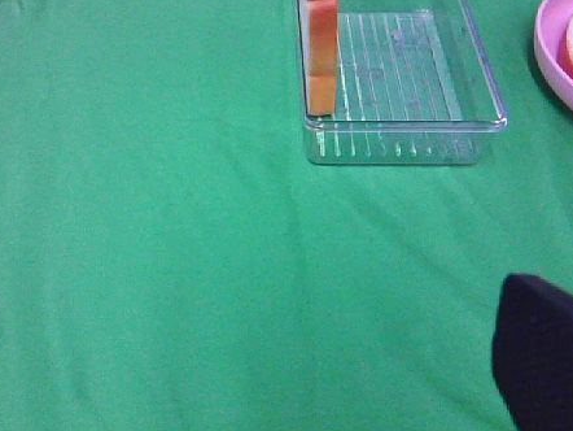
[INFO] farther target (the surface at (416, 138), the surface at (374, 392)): The surface at (416, 138).
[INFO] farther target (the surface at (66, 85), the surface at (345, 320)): The surface at (66, 85).
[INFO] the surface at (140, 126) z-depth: 47.5 cm.
